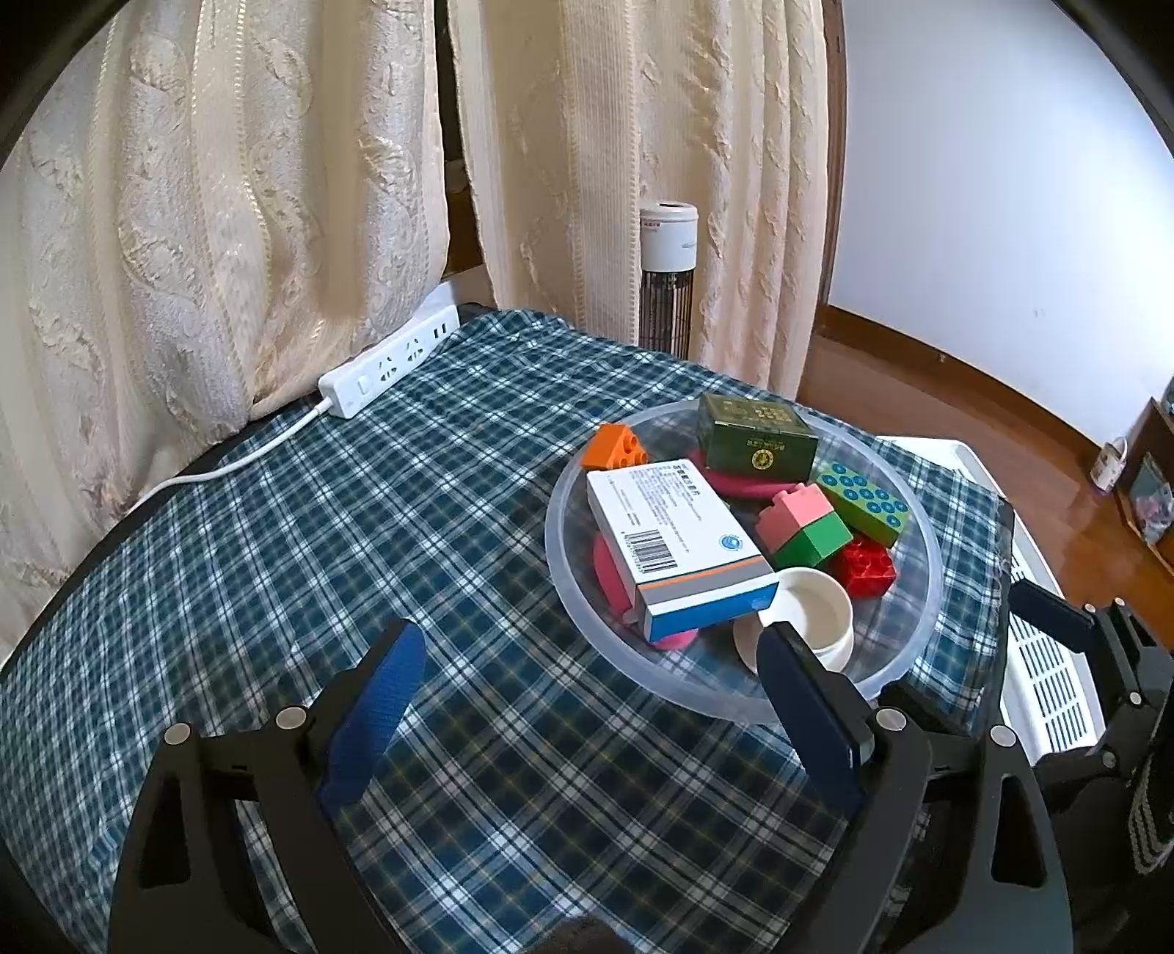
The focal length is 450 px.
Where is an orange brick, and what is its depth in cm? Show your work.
Pixel: (613, 448)
Endpoints: (587, 447), (639, 445)
Size in pixels = sqrt((639 - 587)^2 + (447 - 445)^2) = 52 px
Actual size ≈ 3.1 cm
Depth = focal length * actual size / size in pixels = 450 * 3.1 / 52 = 26.8 cm
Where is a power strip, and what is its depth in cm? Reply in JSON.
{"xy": [356, 382], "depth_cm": 38.2}
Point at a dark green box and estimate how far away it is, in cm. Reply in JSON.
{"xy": [756, 439], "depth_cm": 24.2}
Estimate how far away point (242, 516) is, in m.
0.300
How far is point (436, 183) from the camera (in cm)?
35.9
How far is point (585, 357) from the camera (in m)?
0.433
